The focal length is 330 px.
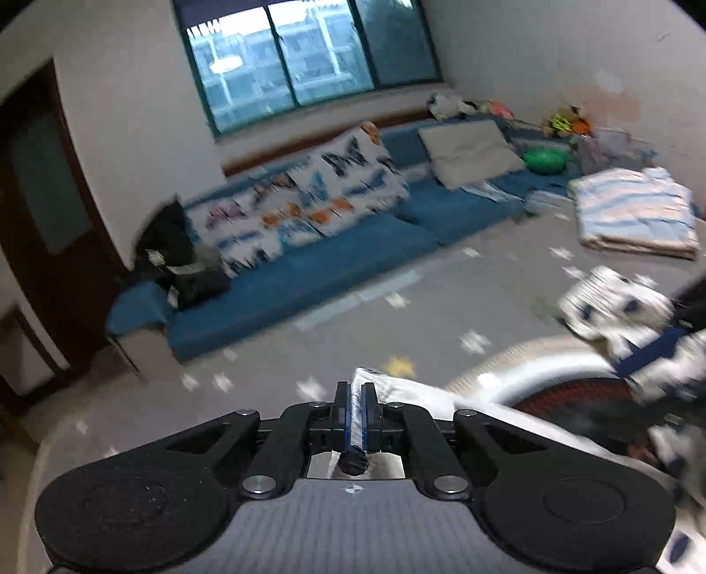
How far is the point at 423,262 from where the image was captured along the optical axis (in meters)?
0.413

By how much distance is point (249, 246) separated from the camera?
148.2cm

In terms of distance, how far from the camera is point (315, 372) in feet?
0.985

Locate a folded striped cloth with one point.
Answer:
(636, 217)

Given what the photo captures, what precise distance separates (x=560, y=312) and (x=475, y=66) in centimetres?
275.4

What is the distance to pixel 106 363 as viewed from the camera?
6.036ft

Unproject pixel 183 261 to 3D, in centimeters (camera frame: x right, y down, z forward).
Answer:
(-73.4, -20.5, 126.0)

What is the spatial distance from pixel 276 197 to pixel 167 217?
0.587 m

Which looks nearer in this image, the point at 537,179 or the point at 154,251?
the point at 154,251

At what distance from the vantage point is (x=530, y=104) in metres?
1.792

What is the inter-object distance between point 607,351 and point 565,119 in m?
2.103

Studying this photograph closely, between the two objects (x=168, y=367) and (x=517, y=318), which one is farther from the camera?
(x=168, y=367)

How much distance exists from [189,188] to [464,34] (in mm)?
2413

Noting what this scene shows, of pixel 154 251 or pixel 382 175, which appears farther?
pixel 382 175

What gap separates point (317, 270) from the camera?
1251 mm

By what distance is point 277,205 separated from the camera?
1583mm

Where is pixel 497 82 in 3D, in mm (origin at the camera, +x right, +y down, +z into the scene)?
(1088, -1758, 1940)

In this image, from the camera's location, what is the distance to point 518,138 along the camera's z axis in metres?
1.877
